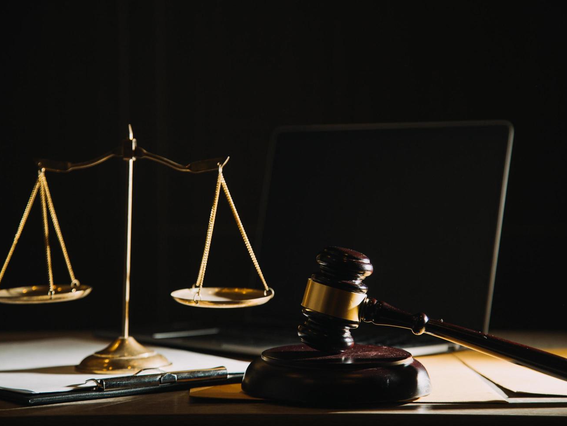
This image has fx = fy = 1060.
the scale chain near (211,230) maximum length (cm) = 9.6
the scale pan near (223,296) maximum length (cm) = 7.3
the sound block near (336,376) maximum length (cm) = 11.3
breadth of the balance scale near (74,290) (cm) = 18.1
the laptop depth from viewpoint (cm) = 93.5
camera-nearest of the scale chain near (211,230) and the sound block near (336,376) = sound block
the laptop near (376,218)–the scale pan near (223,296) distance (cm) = 21.2
